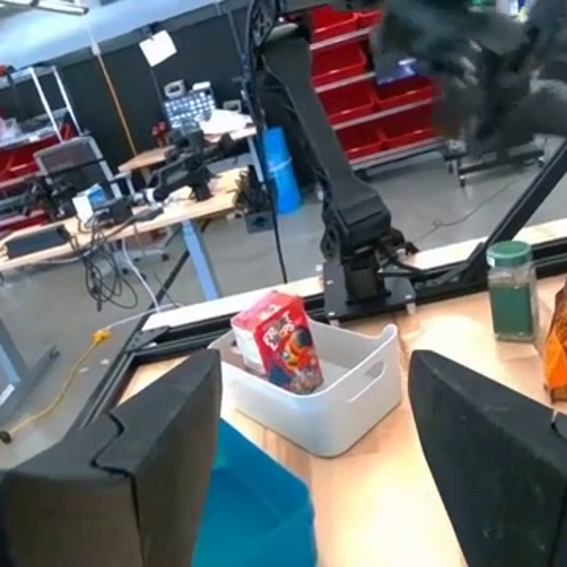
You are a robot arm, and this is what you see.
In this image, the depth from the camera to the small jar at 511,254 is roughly 54cm.
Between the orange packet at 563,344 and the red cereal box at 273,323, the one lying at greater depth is the red cereal box.
